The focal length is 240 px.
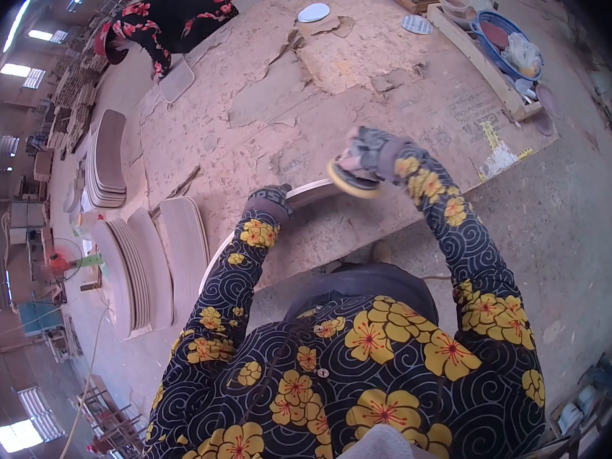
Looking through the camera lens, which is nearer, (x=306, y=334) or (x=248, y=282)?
(x=306, y=334)

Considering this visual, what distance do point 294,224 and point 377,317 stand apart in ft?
1.488

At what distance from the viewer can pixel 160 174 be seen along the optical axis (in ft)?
2.771

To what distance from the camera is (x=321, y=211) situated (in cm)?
64.6

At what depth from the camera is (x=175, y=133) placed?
82.0cm

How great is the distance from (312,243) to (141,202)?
33.35 inches

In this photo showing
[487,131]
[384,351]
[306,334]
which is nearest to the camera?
[384,351]

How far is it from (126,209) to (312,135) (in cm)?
98.6

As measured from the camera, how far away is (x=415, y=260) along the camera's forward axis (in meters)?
1.301

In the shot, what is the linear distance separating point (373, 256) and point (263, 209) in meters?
1.026

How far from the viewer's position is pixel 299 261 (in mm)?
667

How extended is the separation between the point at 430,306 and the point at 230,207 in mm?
638

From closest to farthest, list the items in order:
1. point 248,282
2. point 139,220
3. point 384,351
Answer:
point 384,351
point 248,282
point 139,220

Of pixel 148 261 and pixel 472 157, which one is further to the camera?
pixel 148 261

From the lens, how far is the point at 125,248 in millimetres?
835

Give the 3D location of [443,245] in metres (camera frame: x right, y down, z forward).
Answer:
(0.215, 0.022, 0.322)

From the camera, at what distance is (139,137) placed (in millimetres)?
905

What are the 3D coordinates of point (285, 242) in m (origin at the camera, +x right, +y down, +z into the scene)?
(-0.059, 0.036, 0.682)

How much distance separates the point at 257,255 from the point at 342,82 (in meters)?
0.572

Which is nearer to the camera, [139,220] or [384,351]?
[384,351]

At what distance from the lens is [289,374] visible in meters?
0.215

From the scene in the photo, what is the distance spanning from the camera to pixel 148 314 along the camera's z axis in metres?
0.820

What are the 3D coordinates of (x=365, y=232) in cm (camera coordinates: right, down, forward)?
(15.8, 0.7, 60.9)
